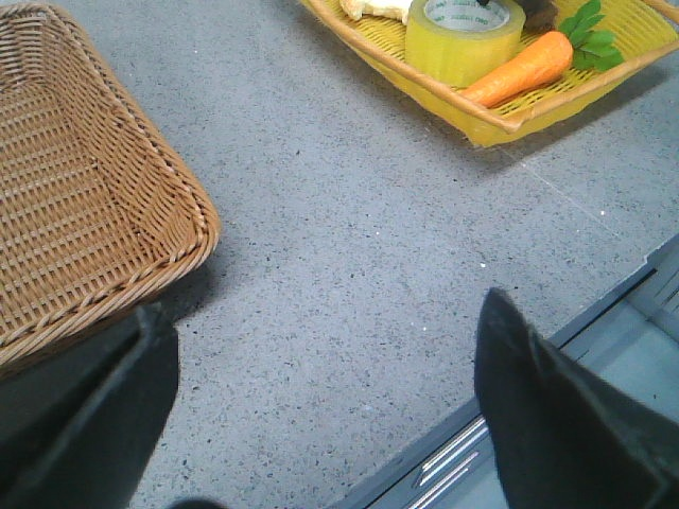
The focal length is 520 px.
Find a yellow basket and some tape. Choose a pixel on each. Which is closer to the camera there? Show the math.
Yellow basket: at (644, 37), depth ≈ 51.8 cm
Tape: at (458, 39), depth ≈ 46.6 cm
Depths: 46.6 < 51.8
Answer: tape
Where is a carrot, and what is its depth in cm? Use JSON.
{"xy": [541, 64], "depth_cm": 47.6}
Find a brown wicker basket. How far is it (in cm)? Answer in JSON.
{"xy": [107, 217], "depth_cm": 37.2}
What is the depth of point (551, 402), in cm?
8.4
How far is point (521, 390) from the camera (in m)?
0.09
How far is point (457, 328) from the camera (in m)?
0.34
